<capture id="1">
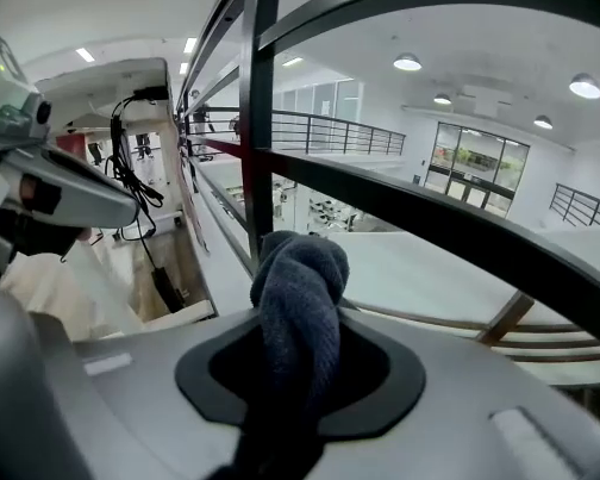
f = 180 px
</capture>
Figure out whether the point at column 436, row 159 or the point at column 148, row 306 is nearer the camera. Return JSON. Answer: {"value": "point at column 148, row 306"}
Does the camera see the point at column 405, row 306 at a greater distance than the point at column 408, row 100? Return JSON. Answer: {"value": false}
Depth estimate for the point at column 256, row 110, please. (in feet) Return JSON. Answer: {"value_ft": 0.7}
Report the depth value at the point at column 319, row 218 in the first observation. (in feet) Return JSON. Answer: {"value_ft": 16.6}
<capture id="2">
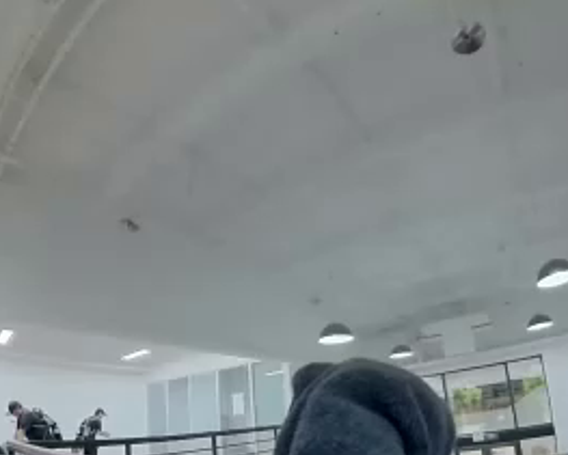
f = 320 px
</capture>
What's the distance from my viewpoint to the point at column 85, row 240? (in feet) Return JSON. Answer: {"value_ft": 11.0}
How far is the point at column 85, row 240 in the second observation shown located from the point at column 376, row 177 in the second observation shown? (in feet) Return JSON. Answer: {"value_ft": 10.2}
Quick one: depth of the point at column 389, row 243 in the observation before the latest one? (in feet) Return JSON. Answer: {"value_ft": 5.6}
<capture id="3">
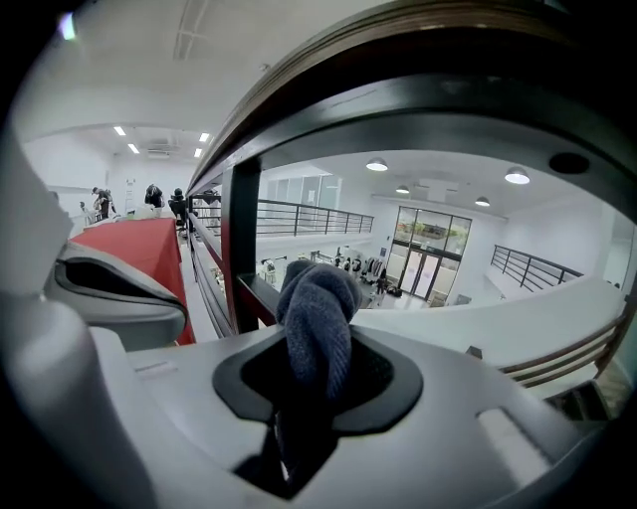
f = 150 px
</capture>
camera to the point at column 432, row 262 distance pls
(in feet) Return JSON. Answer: {"value_ft": 20.2}
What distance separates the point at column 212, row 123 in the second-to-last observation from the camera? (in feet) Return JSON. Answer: {"value_ft": 9.8}
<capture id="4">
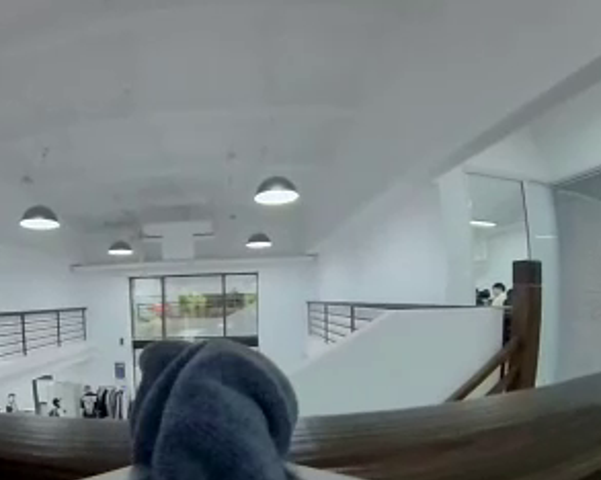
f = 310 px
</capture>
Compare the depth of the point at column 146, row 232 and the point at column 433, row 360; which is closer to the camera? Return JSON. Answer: {"value": "point at column 433, row 360"}
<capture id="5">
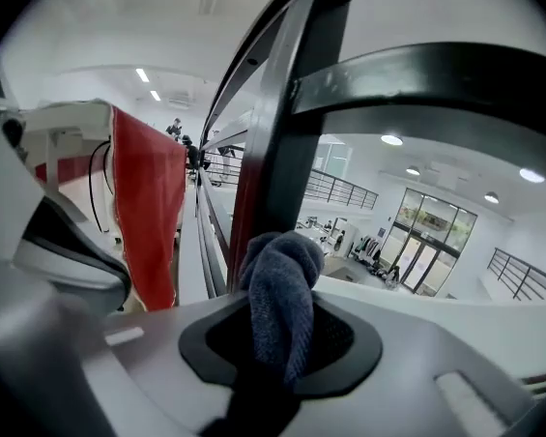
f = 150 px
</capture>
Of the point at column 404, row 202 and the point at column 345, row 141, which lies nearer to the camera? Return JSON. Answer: {"value": "point at column 345, row 141"}
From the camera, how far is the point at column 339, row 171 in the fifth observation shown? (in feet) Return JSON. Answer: {"value_ft": 15.8}
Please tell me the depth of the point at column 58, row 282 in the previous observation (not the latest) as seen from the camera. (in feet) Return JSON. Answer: {"value_ft": 18.5}
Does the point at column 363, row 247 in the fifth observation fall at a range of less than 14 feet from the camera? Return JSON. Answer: {"value": false}
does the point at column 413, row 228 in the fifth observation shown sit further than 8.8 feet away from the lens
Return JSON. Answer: {"value": true}
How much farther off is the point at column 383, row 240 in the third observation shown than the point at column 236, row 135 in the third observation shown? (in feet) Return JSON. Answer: {"value_ft": 24.0}
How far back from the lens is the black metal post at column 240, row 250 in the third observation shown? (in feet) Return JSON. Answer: {"value_ft": 0.6}
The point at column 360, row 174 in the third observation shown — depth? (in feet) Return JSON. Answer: {"value_ft": 17.4}
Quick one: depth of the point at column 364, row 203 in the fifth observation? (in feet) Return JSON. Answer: {"value_ft": 19.8}
